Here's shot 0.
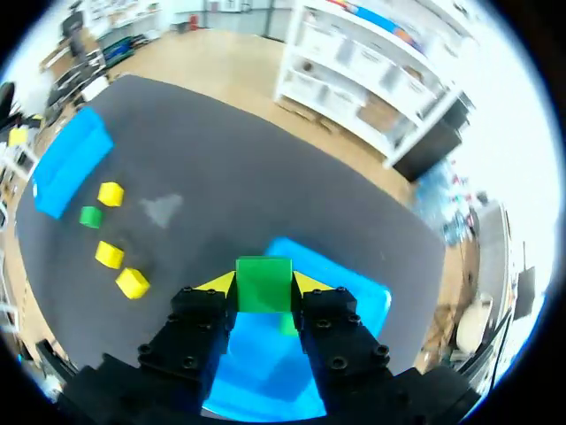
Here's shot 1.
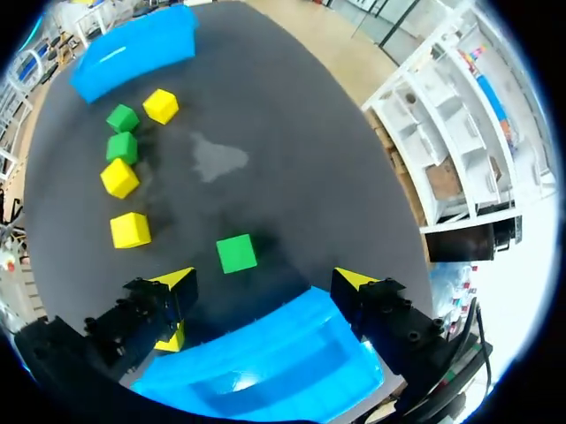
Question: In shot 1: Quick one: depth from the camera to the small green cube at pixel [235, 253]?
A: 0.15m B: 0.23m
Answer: A: 0.15m

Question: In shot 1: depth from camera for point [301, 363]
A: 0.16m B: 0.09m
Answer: A: 0.16m

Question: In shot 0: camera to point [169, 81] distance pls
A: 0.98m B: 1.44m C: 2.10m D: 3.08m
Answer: B: 1.44m

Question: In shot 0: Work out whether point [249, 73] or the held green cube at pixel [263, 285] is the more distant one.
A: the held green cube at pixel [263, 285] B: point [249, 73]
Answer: B: point [249, 73]

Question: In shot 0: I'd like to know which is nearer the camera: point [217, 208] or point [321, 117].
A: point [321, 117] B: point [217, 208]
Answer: B: point [217, 208]

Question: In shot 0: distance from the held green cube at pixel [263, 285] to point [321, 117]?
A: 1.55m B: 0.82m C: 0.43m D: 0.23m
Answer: A: 1.55m

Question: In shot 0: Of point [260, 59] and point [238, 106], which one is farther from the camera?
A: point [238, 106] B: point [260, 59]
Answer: B: point [260, 59]

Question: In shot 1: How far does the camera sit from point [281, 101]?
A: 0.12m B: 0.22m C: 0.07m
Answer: B: 0.22m

